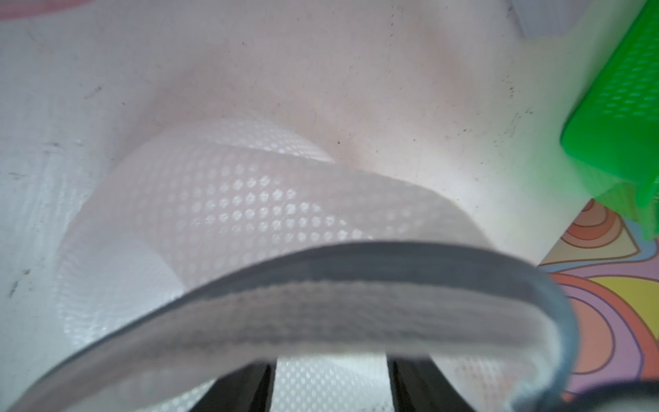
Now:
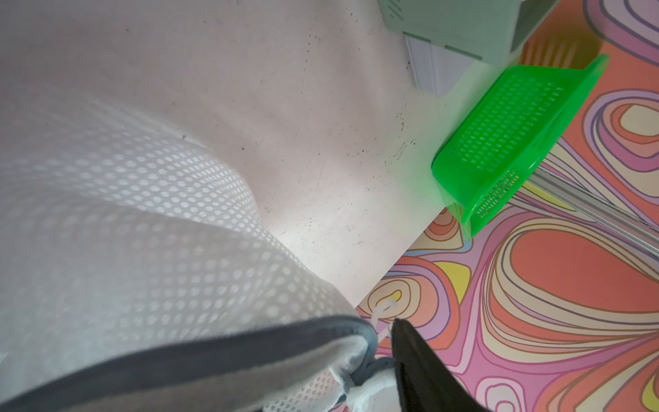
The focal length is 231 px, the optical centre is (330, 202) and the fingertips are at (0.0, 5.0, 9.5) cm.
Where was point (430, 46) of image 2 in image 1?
out of view
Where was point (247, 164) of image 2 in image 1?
[344, 158]
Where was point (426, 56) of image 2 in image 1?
out of view
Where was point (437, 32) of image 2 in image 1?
out of view
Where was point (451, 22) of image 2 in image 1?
out of view
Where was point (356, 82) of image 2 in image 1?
[447, 47]
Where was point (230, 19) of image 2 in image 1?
[317, 9]
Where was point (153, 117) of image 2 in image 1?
[267, 119]
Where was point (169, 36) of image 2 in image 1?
[271, 39]
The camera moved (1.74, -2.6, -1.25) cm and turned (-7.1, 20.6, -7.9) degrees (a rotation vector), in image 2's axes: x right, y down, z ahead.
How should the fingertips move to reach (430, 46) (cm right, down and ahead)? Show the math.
Match in image 1: out of view, so can't triangulate
Estimated depth ≈ 17.3 cm
Right of the camera ≈ 7.5 cm
Down from the camera ≈ -11.0 cm
Offset = (right, down, depth) - fingertips = (7.5, -11.0, 17.3) - (0.0, 5.0, 9.5) = (7.5, -16.0, 7.8) cm
Between the fingers? no
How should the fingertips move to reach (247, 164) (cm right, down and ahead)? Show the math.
Match in image 1: (344, 158)
Lens distortion: small
With the camera's turn undone = (344, 158) rotated by (7.1, -20.6, 7.9) degrees = (267, 121)
Disparity in y = 121 - 164 = -43 px
Pixels from centre = 121 - 202 = -81 px
Depth = (focal length * move down - pixels from centre * move ahead) / disparity = (231 * (-2.6) - (-81) * (-1.25)) / (-43) = (-600.6 - 101.25) / (-43) = -701.85 / (-43) = 16.3 cm
Right of the camera ≈ -5.9 cm
Down from the camera ≈ -2.5 cm
Offset = (right, down, depth) - fingertips = (-5.9, -2.5, 16.3) - (0.0, 5.0, 9.5) = (-5.9, -7.5, 6.8) cm
Between the fingers? no
